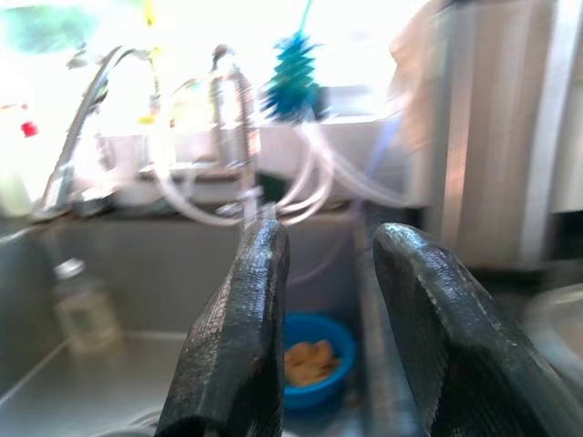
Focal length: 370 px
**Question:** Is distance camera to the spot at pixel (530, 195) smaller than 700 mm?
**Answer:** yes

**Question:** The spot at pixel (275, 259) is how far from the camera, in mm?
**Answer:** It's 74 mm away.

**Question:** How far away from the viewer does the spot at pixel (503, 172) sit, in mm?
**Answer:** It's 300 mm away.

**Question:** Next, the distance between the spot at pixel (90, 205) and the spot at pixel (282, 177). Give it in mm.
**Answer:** It comes to 321 mm.

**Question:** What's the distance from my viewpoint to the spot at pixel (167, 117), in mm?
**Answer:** Depth: 551 mm.

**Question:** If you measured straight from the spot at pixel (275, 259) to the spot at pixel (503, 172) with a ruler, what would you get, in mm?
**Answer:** That's roughly 293 mm.

